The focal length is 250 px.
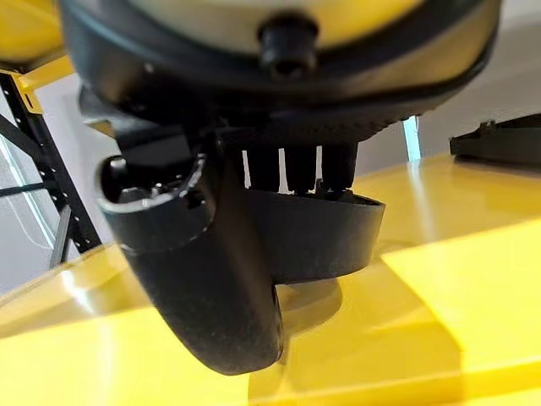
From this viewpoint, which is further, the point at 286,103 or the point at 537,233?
the point at 537,233

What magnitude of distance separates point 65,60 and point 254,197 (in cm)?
62.5

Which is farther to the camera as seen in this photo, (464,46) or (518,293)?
(518,293)

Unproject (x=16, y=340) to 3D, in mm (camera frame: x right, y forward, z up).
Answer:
(-213, 211, -108)

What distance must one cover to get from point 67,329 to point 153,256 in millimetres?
228

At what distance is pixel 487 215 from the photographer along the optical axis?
0.576 ft

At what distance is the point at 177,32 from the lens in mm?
40

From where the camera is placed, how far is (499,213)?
173 mm

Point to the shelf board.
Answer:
(423, 288)

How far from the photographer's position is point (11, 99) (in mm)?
513

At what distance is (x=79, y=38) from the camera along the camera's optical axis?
0.043 meters

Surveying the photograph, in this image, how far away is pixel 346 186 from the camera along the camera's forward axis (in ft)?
0.402

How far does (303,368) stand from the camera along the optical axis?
0.102 metres

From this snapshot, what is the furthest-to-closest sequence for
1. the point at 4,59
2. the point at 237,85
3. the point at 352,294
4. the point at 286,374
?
the point at 4,59
the point at 352,294
the point at 286,374
the point at 237,85

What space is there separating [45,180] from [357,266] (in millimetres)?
702

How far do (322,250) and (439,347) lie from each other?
0.055 meters

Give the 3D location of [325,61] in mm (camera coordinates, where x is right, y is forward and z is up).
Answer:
(10, 46, 27)

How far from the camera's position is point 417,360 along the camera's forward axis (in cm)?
9.0
